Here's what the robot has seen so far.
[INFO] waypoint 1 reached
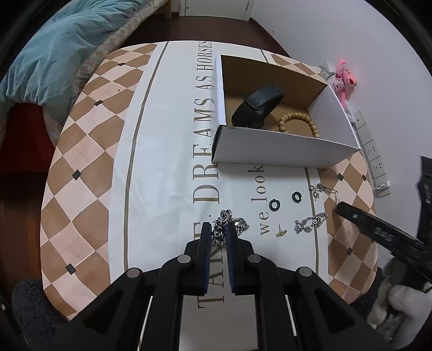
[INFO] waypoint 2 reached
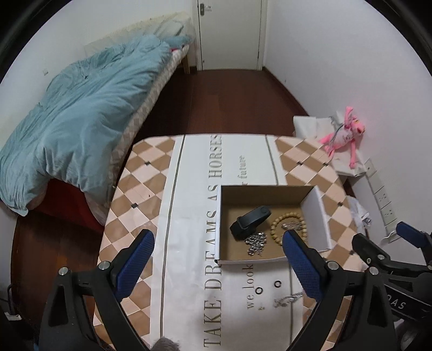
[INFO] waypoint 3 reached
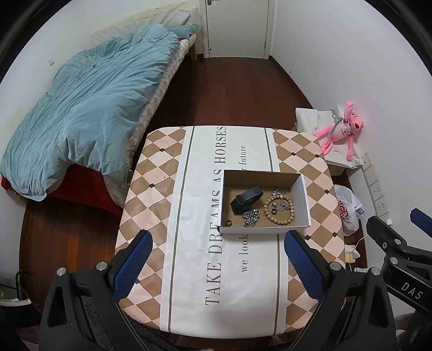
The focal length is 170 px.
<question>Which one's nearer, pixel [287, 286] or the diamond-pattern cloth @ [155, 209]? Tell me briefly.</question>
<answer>Pixel [287, 286] is closest.</answer>
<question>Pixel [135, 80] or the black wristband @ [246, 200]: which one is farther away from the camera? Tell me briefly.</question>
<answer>Pixel [135, 80], I'd say.</answer>
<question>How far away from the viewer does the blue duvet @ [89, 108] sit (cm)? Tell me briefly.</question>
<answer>The camera is 35.8 cm from the blue duvet @ [89, 108].</answer>
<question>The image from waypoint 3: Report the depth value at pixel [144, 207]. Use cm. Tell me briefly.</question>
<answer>Its depth is about 37.8 cm.</answer>
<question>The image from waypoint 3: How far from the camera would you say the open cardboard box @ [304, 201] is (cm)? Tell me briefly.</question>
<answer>30.8 cm.</answer>
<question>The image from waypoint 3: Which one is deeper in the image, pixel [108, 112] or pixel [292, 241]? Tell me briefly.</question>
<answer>That's pixel [108, 112].</answer>
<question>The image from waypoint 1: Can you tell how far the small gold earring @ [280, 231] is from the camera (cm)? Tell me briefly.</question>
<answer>Looks like 17.4 cm.</answer>
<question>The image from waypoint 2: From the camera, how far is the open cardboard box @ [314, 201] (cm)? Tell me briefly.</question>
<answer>The open cardboard box @ [314, 201] sits about 25.8 cm away.</answer>
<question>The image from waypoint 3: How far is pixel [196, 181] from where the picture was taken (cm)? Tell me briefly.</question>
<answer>About 40.9 cm from the camera.</answer>
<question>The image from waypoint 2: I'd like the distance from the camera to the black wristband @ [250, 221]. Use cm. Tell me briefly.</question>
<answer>I'd say 25.2 cm.</answer>
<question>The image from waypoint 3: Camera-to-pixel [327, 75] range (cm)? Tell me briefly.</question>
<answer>79.2 cm or so.</answer>
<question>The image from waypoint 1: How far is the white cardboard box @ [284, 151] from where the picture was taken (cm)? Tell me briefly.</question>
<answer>I'd say 15.9 cm.</answer>
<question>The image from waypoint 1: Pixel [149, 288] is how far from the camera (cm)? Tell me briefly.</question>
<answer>Looks like 6.3 cm.</answer>
